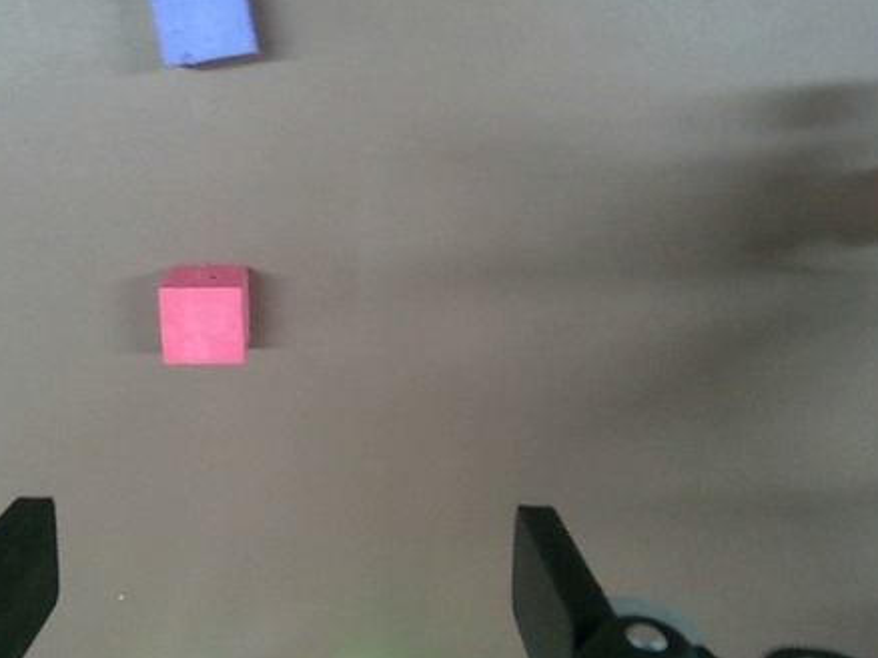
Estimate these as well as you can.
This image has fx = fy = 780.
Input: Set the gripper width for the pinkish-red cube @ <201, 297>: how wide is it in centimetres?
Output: 6.3 centimetres.
